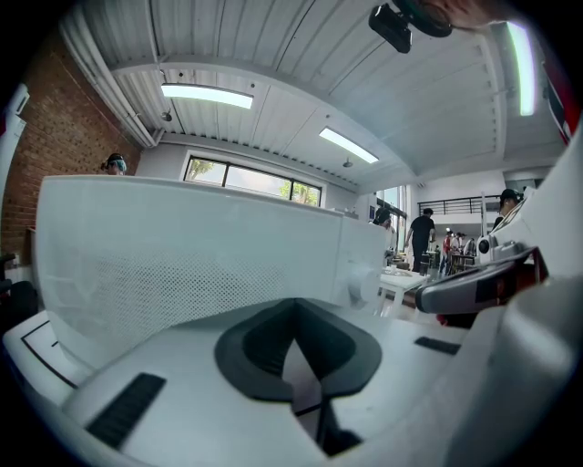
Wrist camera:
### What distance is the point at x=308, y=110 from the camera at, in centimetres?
160.4 cm

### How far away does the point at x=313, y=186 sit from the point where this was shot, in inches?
145.8 in

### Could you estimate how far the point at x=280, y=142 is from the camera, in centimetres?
243.6 cm

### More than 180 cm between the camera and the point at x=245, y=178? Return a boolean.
true

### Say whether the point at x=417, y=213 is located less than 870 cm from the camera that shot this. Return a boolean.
true

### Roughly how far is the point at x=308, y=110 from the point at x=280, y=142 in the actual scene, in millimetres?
958 mm

